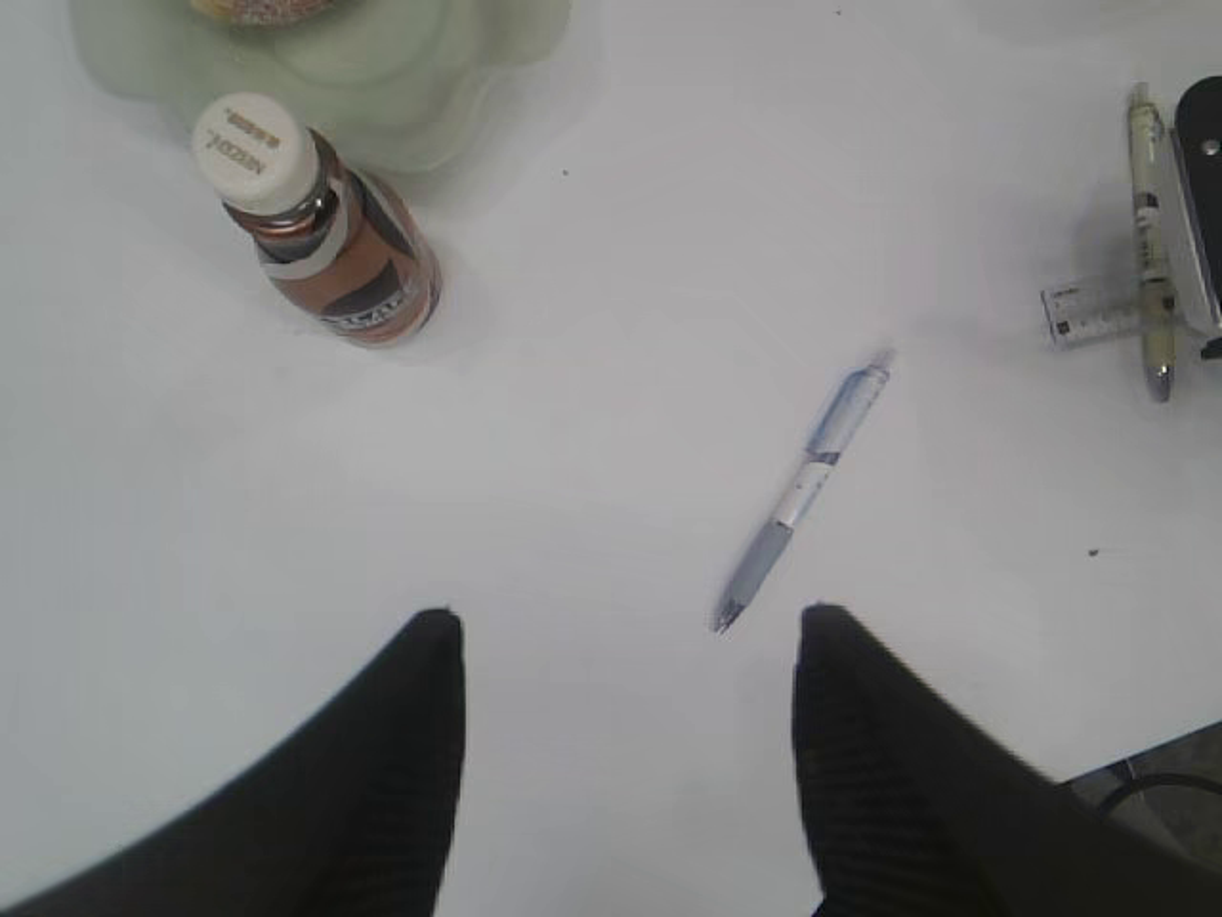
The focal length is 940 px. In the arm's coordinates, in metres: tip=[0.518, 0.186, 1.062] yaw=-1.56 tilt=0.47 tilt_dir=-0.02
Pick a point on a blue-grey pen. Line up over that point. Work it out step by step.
Blue-grey pen: at (863, 386)
Going straight down, the gripper lands at: (610, 566)
Error right in the picture ≈ 0.113 m
Error up in the picture ≈ 0.080 m
Picture right, in the arm's axes = (cos(yaw), sin(yaw)) = (cos(-1.56), sin(-1.56)) = (0.011, -1.000)
Picture up, in the arm's axes = (-sin(yaw), cos(yaw)) = (1.000, 0.011)
Move = error right × picture right + error up × picture up = 0.113 × (0.011, -1.000) + 0.080 × (1.000, 0.011) = (0.081, -0.112) m
Goal = tip + move = (0.518, 0.186) + (0.081, -0.112) = (0.599, 0.074) m
Distance to move = √(0.081² + (-0.112)²) = 0.138 m
Already lined up (within 0.02 m)? 0.138 ≥ 0.02, so no
